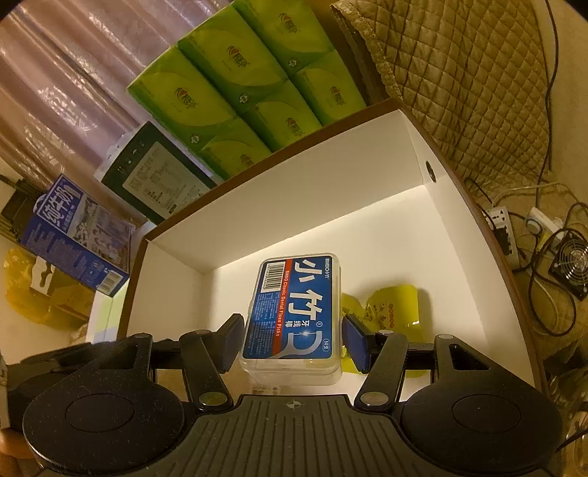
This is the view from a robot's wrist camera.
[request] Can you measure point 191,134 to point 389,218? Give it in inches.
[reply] 10.2 inches
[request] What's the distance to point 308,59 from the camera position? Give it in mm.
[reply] 291 millimetres
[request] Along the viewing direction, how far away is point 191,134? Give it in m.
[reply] 0.308 metres
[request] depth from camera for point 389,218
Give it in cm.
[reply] 28.0 centimetres
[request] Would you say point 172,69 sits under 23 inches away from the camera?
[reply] Yes
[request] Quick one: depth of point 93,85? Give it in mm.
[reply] 879 millimetres
